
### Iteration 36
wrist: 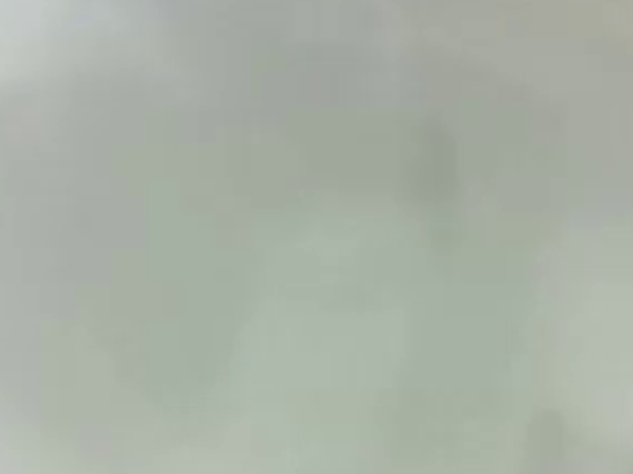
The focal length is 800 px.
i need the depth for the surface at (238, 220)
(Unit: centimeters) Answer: 36.9 cm

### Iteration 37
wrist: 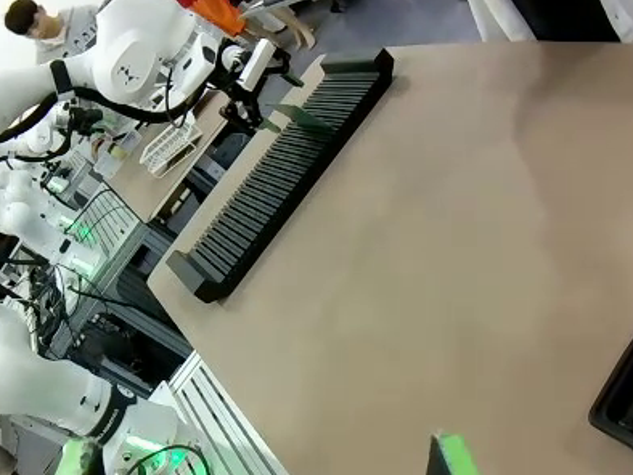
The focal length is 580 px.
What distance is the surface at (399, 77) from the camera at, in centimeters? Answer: 88.4 cm
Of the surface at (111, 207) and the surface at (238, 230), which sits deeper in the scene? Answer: The surface at (111, 207)

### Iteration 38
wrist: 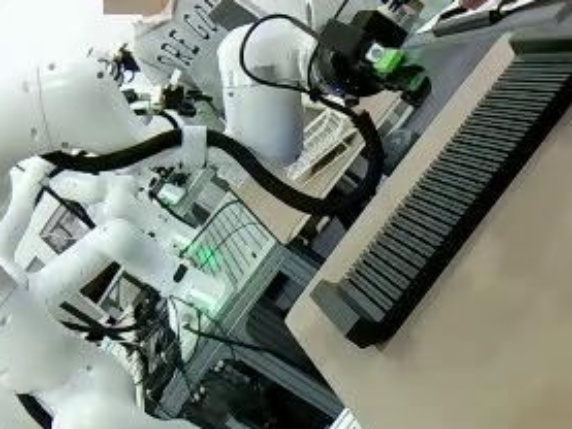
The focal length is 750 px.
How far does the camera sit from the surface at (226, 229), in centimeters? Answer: 258.6 cm
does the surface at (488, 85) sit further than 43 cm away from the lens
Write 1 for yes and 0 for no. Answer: 1
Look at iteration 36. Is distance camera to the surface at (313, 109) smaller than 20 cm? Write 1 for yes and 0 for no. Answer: 0
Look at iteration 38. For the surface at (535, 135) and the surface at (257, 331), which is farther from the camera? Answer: The surface at (257, 331)
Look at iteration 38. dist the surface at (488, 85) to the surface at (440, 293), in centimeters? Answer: 39.5 cm
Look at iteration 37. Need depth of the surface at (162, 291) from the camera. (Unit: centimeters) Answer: 102.3 cm
